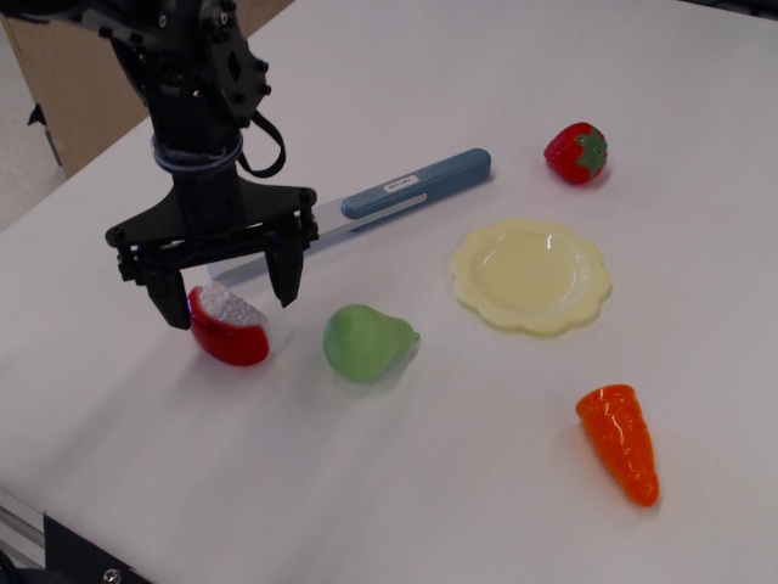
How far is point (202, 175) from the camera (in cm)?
32.0
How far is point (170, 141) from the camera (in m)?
0.32
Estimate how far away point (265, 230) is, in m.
0.38
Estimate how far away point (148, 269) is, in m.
0.36
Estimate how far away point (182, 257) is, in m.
0.37
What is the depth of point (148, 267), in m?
0.36
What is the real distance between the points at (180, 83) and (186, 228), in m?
0.08
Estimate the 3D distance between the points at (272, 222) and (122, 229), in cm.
7.5
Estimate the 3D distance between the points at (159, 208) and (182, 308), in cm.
5.4
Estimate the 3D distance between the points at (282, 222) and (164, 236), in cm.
5.9
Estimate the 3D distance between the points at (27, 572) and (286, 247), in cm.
18.4
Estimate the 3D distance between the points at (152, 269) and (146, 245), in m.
0.01
